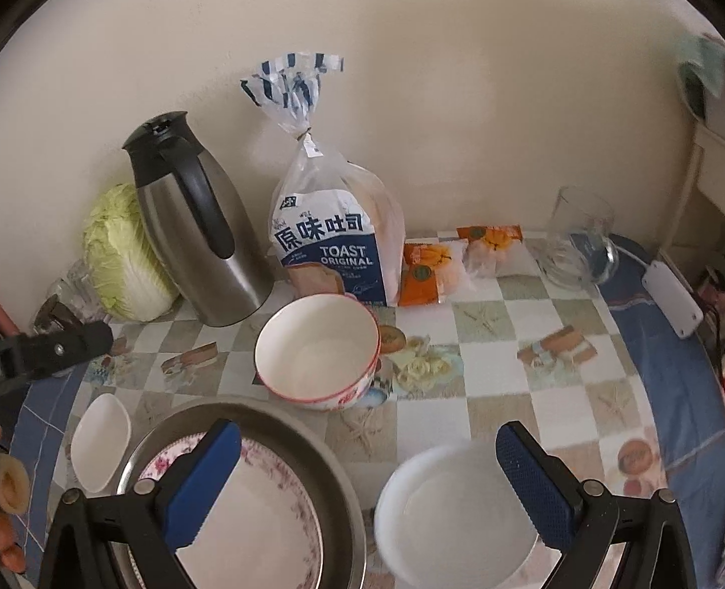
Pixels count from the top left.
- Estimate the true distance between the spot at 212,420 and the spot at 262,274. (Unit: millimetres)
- My estimate is 216 mm.
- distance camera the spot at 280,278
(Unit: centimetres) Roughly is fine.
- Roughly 43 cm from the viewpoint.
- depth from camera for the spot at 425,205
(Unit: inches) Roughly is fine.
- I'd estimate 17 in.
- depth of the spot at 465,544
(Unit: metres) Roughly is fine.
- 0.16 m or so.
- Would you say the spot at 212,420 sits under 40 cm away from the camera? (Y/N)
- Y
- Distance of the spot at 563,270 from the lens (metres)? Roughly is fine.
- I'd estimate 0.35 m.
